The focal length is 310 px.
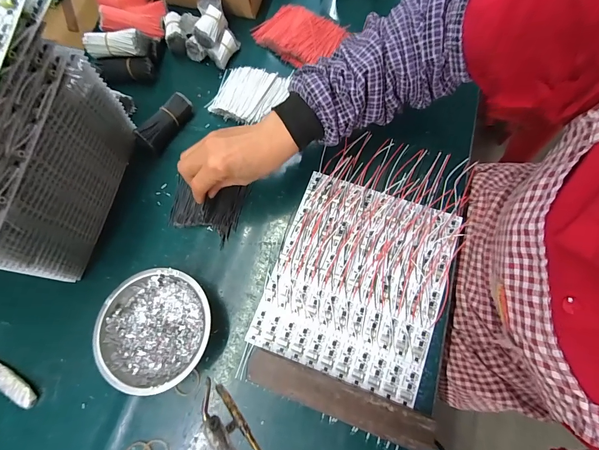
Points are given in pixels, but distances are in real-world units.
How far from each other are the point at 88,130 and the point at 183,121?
13.2cm

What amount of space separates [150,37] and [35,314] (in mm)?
434

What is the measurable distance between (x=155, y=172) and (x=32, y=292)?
211mm

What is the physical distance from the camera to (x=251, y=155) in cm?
32.9

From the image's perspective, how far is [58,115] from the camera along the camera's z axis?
32.4 cm

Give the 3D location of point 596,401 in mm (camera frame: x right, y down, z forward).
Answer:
(212, 126, 219)

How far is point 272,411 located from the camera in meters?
0.343

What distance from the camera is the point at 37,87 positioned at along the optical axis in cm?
29.8

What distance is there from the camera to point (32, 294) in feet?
1.256

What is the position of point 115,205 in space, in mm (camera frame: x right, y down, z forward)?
(-264, -27, 441)

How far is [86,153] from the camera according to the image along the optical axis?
0.370 meters

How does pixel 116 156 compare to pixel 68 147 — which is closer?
pixel 68 147

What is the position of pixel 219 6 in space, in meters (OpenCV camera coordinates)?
(-0.122, -0.334, 0.472)

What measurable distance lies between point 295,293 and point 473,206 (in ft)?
1.013

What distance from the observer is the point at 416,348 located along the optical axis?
346 mm

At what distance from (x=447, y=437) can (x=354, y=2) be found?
1.228 m

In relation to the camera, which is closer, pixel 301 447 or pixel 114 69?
pixel 301 447

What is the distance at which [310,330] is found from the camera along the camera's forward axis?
0.361 m

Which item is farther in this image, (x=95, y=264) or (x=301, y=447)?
(x=95, y=264)

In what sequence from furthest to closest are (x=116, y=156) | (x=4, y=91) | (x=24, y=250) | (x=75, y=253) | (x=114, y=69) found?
(x=114, y=69)
(x=116, y=156)
(x=75, y=253)
(x=24, y=250)
(x=4, y=91)

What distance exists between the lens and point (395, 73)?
0.322 metres

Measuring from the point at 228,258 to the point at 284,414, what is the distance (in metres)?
0.192

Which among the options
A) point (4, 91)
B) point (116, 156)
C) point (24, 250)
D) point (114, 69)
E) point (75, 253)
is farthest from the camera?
point (114, 69)
